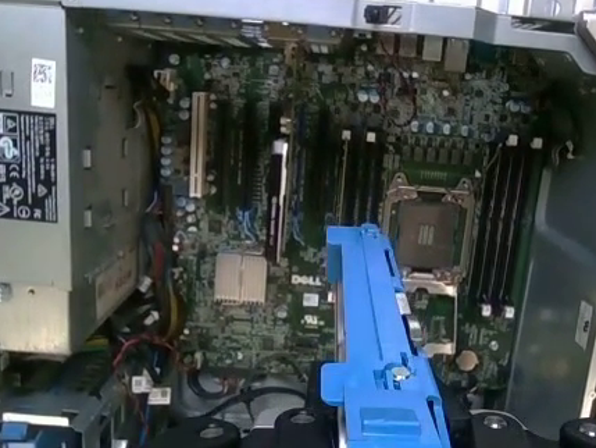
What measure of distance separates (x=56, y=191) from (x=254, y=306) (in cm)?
22.2

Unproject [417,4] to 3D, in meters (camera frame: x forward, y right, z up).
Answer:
(0.291, 0.065, 0.118)

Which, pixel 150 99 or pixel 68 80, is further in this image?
pixel 150 99

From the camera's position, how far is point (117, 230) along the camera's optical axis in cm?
41.5

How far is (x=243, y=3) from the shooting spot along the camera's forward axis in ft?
0.971

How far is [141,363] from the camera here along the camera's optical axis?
1.534 feet

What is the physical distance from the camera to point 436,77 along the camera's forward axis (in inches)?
17.56

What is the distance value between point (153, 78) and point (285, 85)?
0.107 metres

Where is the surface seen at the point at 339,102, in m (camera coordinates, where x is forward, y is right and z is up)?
(0.456, 0.035, 0.101)

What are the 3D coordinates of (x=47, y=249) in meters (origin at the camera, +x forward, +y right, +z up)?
(0.343, -0.152, -0.016)

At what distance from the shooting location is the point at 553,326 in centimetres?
42.3

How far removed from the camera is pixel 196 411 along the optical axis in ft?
1.781

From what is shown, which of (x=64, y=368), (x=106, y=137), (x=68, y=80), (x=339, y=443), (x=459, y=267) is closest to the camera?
(x=339, y=443)

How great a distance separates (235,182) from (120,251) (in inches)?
4.38

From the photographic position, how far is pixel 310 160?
46.7 centimetres

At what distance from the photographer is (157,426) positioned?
50.9 cm

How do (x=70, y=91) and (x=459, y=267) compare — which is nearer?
(x=70, y=91)

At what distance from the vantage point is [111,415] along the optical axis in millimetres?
435

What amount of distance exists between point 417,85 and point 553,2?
0.445 ft

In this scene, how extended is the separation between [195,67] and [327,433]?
395mm

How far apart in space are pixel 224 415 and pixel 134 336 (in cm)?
15.1

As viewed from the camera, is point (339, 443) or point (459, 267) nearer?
point (339, 443)

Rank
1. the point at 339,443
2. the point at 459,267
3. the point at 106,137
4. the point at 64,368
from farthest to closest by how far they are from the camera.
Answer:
the point at 459,267
the point at 64,368
the point at 106,137
the point at 339,443
